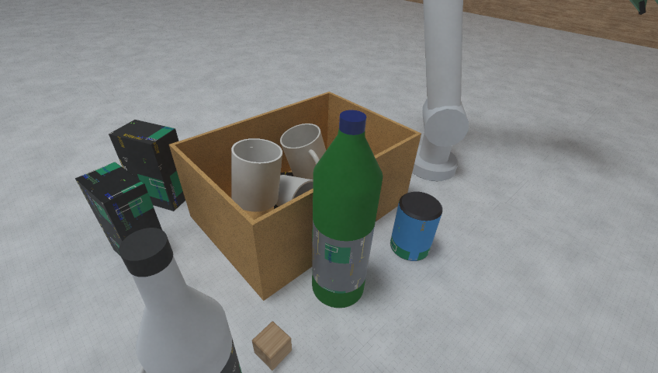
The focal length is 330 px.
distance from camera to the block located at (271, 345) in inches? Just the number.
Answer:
17.3
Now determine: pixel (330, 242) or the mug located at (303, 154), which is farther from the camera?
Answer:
mug located at (303, 154)
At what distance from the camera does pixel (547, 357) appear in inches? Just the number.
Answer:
18.8
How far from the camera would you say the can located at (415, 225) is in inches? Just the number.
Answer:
21.7
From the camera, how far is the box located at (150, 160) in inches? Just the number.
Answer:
24.2
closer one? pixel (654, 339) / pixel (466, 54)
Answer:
pixel (654, 339)
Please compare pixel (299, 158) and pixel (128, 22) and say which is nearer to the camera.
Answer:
pixel (299, 158)
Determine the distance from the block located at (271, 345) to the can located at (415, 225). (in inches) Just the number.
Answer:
11.2
